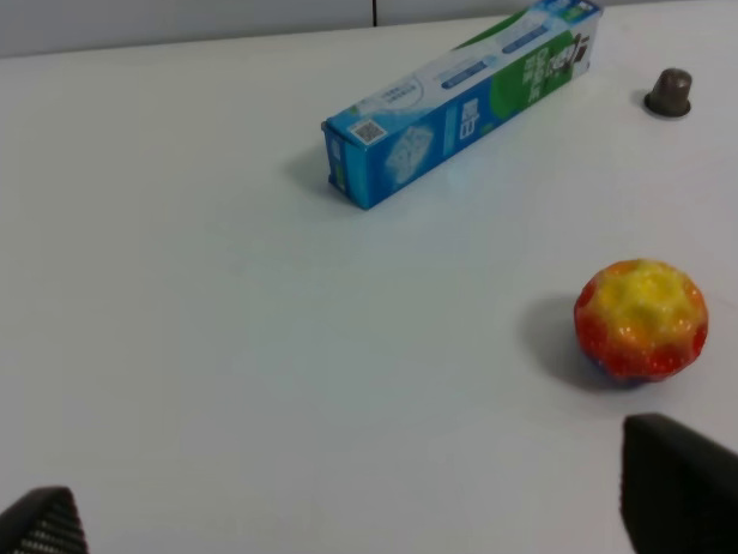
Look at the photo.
the point at (333, 252) ↔ the toy fruit at (642, 318) distance (meters) = 0.202
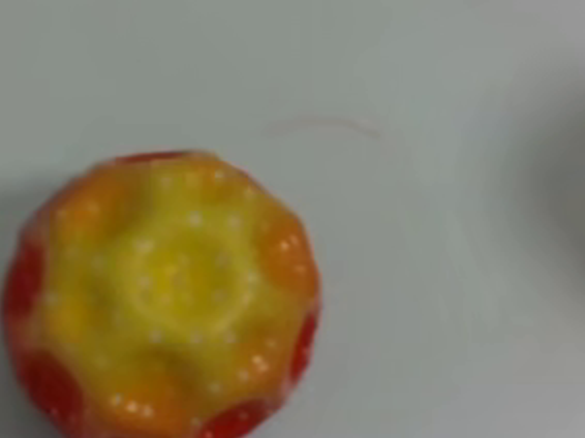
the toy fruit at (162, 300) ↔ the point at (205, 193) distance (meters) = 0.025
